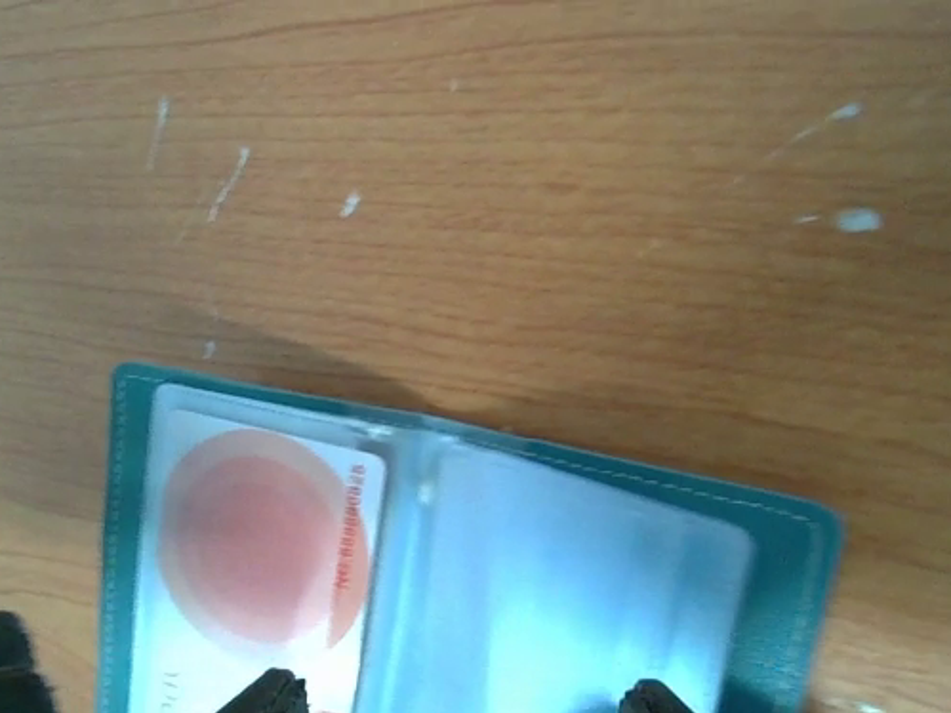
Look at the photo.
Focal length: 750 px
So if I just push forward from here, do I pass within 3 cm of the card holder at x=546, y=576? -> Yep
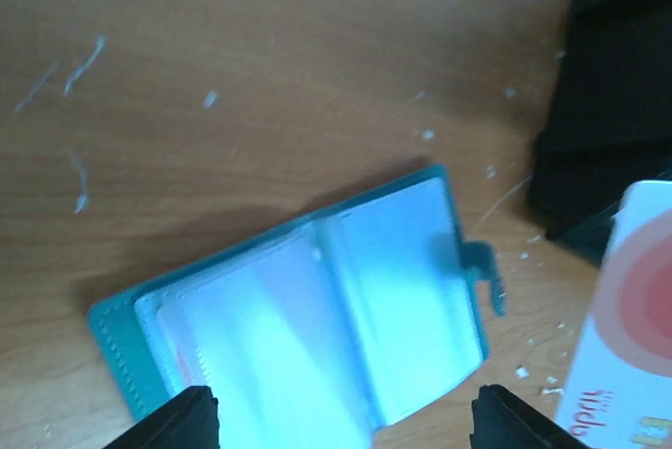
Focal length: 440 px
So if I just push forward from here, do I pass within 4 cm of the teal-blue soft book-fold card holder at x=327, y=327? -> Yep
